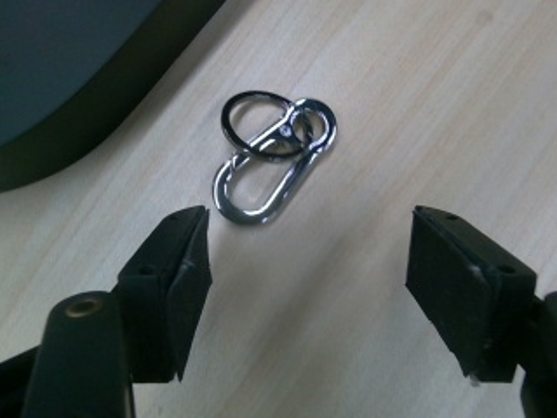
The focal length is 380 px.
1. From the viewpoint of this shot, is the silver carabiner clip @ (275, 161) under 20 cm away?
Yes
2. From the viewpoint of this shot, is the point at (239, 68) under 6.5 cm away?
No
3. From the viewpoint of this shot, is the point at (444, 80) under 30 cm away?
Yes
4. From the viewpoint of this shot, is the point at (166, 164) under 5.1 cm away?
No
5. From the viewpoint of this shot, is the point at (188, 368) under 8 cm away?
No
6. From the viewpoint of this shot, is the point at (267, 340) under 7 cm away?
No
